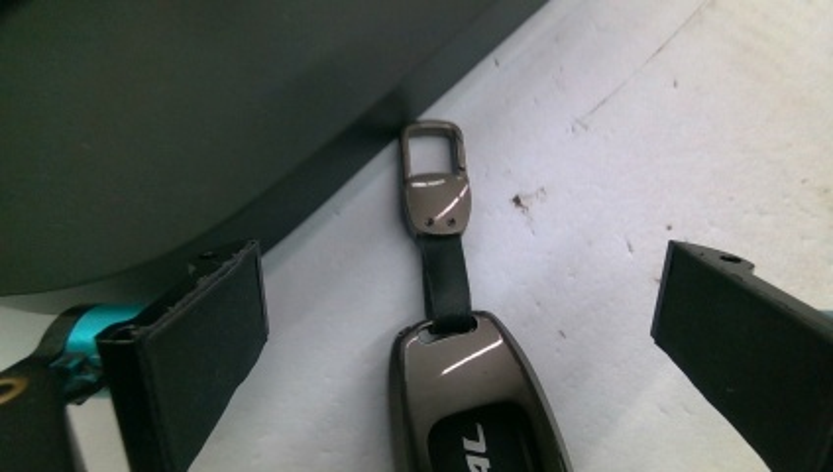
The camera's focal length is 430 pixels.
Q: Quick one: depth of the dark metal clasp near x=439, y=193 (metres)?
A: Around 0.131 m.
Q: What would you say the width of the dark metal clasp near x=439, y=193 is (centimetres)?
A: It measures about 2.0 cm.
